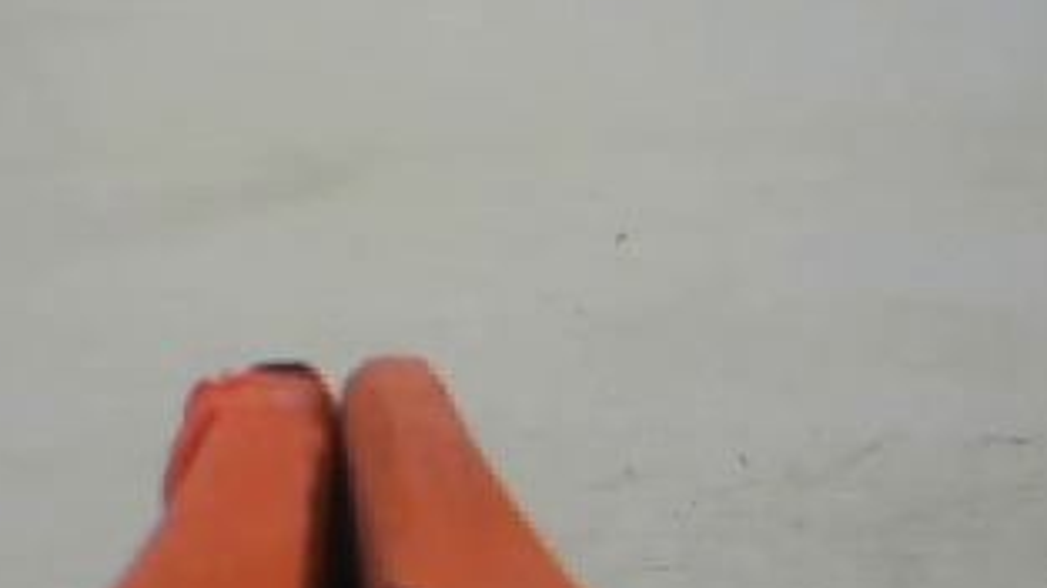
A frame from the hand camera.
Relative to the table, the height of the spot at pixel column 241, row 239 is 0 mm.
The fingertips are 198 mm off the table.
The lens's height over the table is 282 mm.
